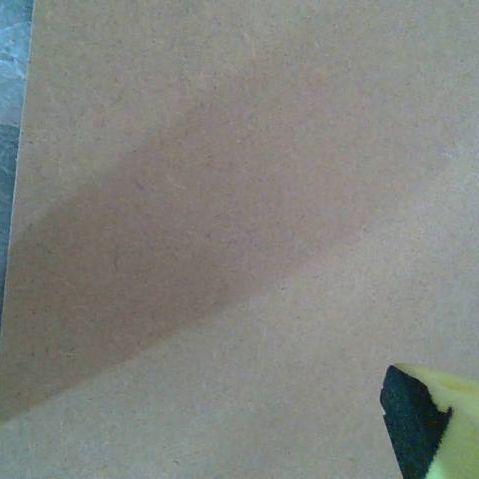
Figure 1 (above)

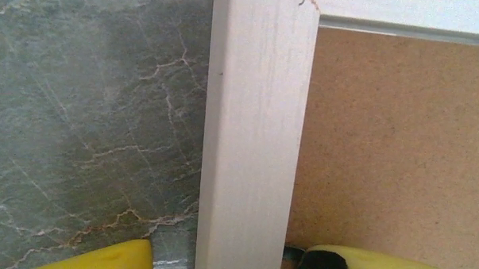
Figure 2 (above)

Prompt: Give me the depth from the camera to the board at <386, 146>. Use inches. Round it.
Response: 3 inches

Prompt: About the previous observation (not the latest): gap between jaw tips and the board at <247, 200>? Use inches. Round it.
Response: 2 inches

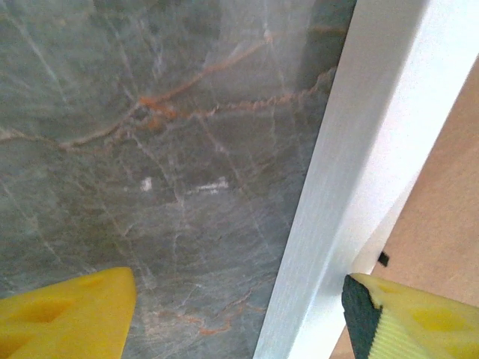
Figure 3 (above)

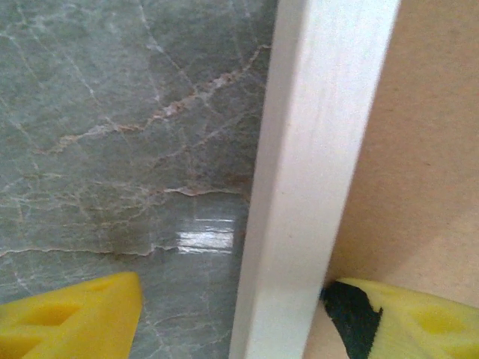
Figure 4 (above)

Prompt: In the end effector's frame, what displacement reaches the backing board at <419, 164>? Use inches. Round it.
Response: 2 inches right, 1 inch up, 1 inch forward

